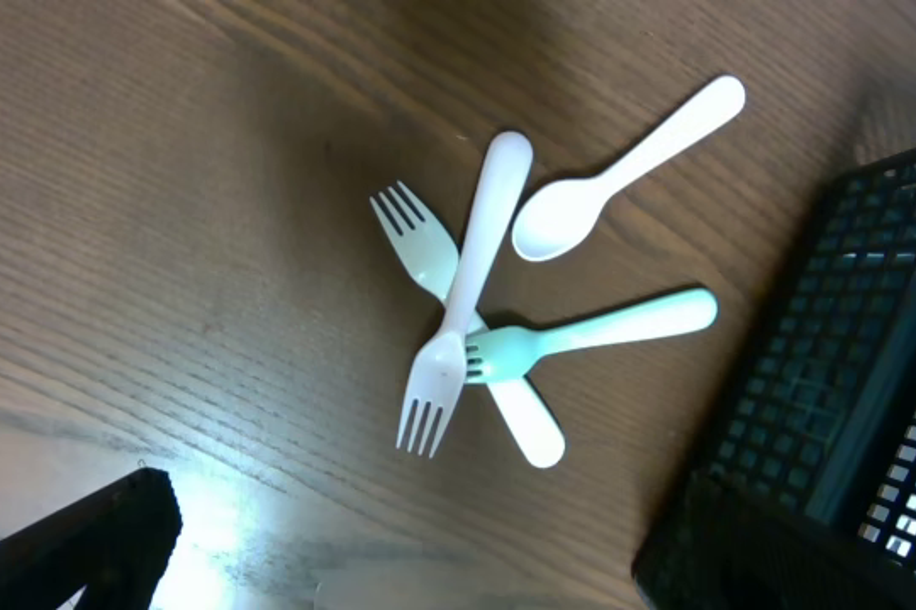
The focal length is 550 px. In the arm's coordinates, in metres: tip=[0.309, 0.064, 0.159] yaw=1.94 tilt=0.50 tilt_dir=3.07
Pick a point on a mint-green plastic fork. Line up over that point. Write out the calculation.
Mint-green plastic fork: at (609, 326)
Spot straight below the gripper: (340, 372)
Offset right in the picture ≈ 0.138 m
Offset up in the picture ≈ 0.023 m
Picture right, in the arm's axes = (cos(yaw), sin(yaw)) = (cos(1.94), sin(1.94)) = (-0.361, 0.933)
Picture up, in the arm's axes = (-sin(yaw), cos(yaw)) = (-0.933, -0.361)
Move = offset right × picture right + offset up × picture up = 0.138 × (-0.361, 0.933) + 0.023 × (-0.933, -0.361) = (-0.071, 0.120) m
Target = tip + move = (0.309, 0.064) + (-0.071, 0.120) = (0.238, 0.184) m
Length of the move = √((-0.071)² + 0.120²) = 0.139 m
Already lined up (within 0.02 m)? 0.139 ≥ 0.02, so no
